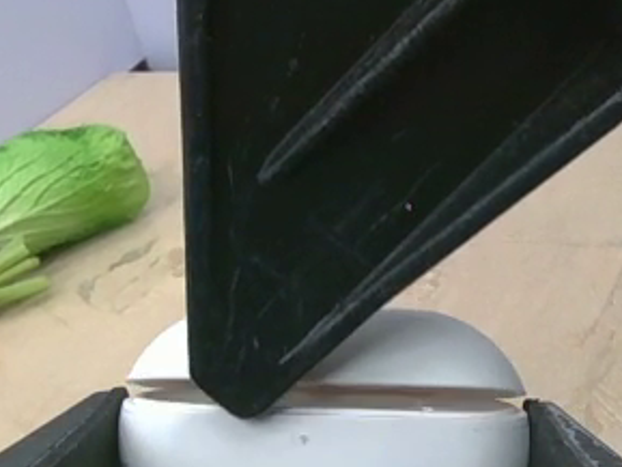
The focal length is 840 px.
The depth of the spot at (440, 278) is 48.4 cm.
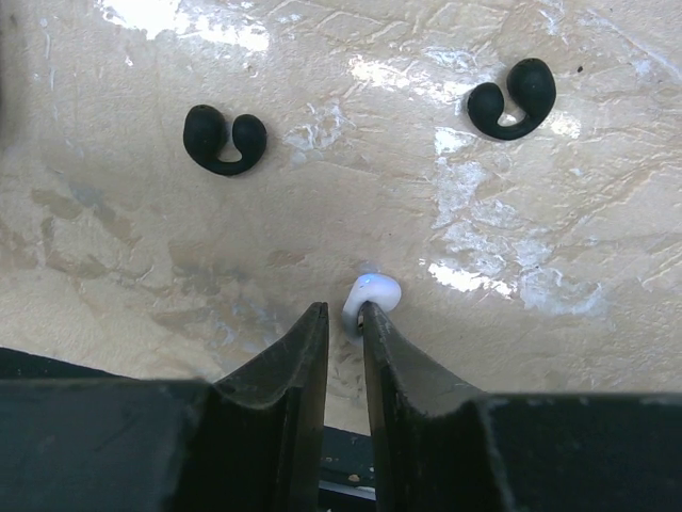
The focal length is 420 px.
The depth of the spot at (209, 211) is 15.5 cm.
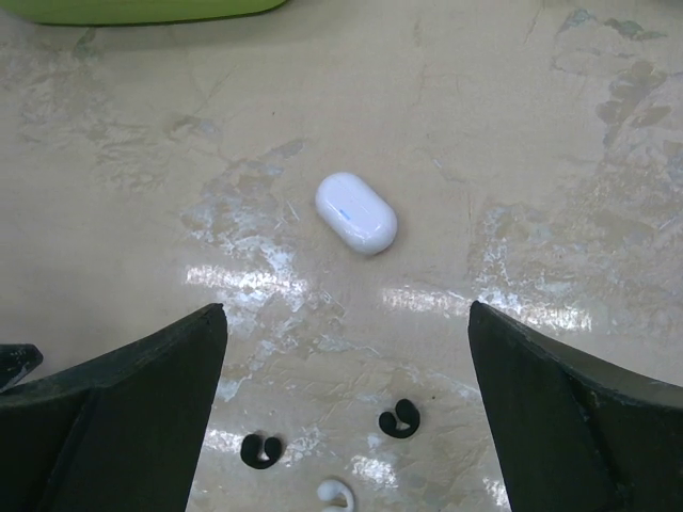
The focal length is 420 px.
The depth of the spot at (127, 486) is 8.3 cm.
